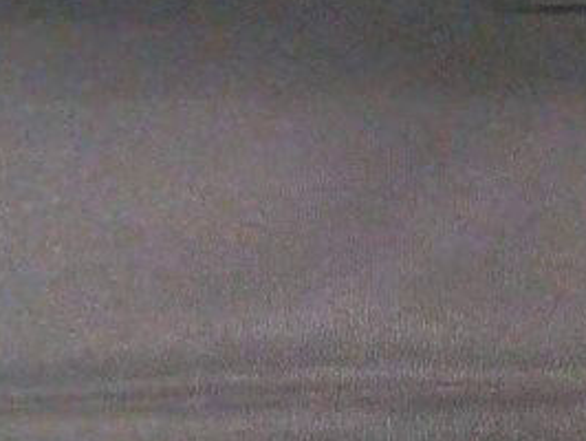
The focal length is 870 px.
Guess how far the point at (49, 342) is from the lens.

About 23.8 cm

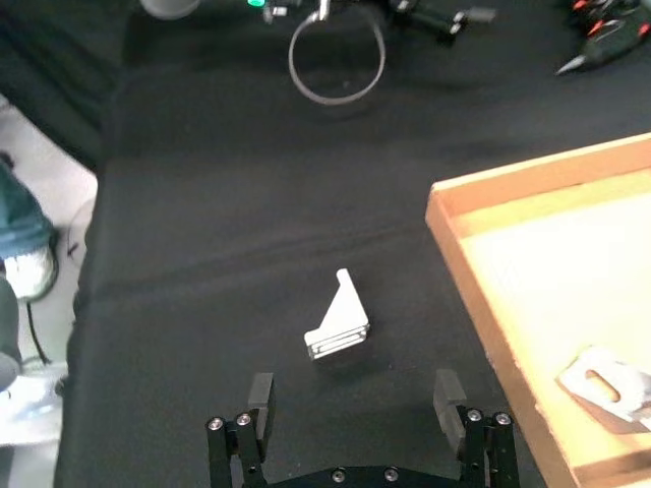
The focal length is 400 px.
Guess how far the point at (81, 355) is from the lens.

About 27.9 cm

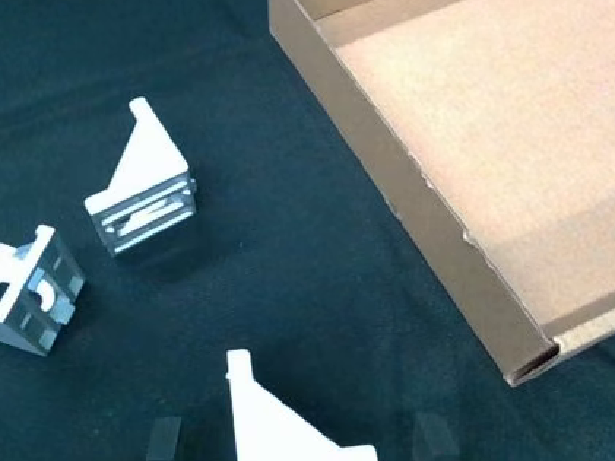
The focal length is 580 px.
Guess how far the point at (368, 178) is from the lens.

About 25.0 cm

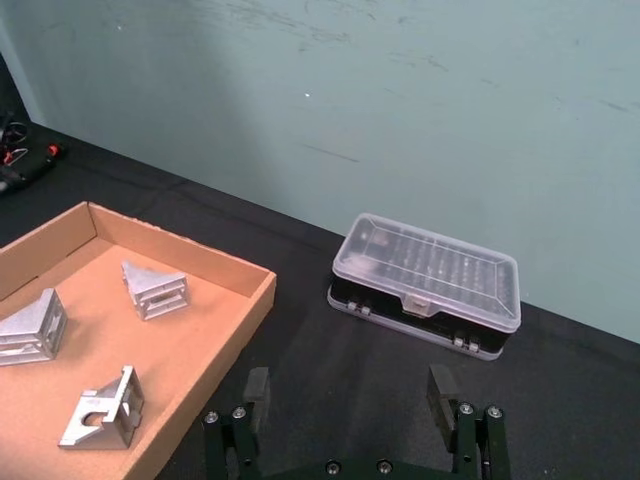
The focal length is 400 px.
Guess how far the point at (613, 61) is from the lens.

About 46.8 cm

